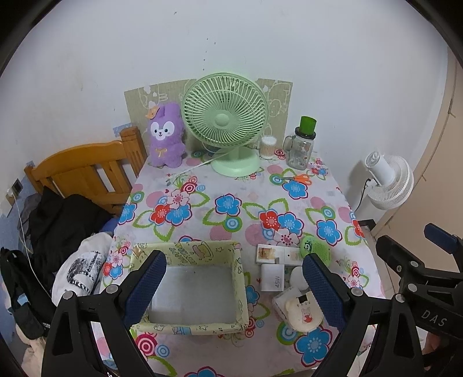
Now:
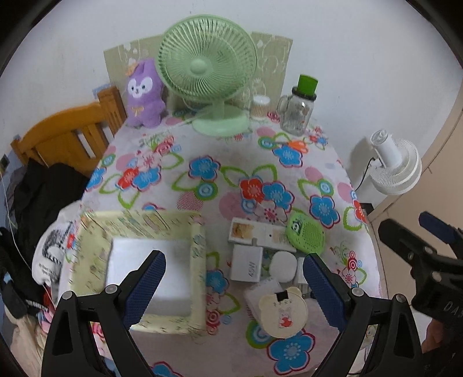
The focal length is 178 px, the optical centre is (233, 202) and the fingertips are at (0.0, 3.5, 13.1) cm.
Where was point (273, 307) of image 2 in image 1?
[297, 308]
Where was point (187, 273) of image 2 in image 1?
[230, 288]
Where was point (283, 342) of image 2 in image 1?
[306, 338]
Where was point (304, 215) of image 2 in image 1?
[313, 237]
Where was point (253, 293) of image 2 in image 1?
[280, 300]
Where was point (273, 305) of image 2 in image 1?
[296, 306]
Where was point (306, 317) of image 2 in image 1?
[322, 315]
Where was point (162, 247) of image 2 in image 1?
[203, 270]
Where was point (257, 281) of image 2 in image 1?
[282, 290]
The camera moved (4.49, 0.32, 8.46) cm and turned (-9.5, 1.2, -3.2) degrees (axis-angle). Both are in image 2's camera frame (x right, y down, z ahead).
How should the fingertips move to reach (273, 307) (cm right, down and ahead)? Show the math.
In image 1: (297, 308)
Lens distortion: too large to triangulate
Depth by eye ≈ 22.0 cm
Right of the camera ≈ 5.8 cm
Down from the camera ≈ 15.1 cm
Offset = (right, down, depth) - fingertips = (5.8, 15.1, 22.0) - (0.0, 3.5, 13.1) = (5.8, 11.6, 8.9) cm
Would the fingertips close on that exact spot? no
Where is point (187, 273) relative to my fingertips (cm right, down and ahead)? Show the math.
In image 1: (230, 288)
Lens distortion: too large to triangulate
Depth by eye ≈ 27.0 cm
Right of the camera ≈ -7.6 cm
Down from the camera ≈ 11.6 cm
Offset = (right, down, depth) - fingertips = (-7.6, 11.6, 27.0) - (0.0, 3.5, 13.1) = (-7.6, 8.1, 13.9) cm
Would the fingertips close on that exact spot? no
